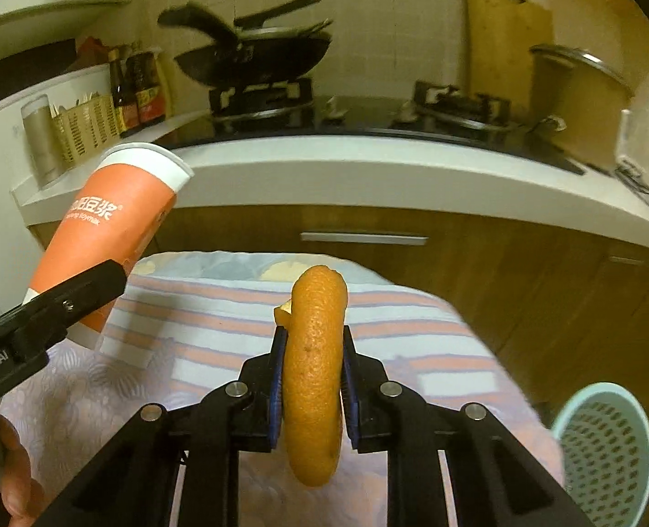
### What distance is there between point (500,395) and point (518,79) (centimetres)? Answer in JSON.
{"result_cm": 82.7}

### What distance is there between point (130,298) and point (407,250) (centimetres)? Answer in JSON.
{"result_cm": 32.6}

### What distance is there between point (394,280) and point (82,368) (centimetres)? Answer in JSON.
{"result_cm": 38.6}

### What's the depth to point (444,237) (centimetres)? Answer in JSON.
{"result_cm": 30.8}

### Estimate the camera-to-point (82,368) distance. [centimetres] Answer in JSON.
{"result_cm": 18.7}

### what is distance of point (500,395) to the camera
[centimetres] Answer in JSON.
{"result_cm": 17.4}

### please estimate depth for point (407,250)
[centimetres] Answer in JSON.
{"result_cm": 32.7}

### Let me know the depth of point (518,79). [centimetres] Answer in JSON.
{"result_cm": 52.0}

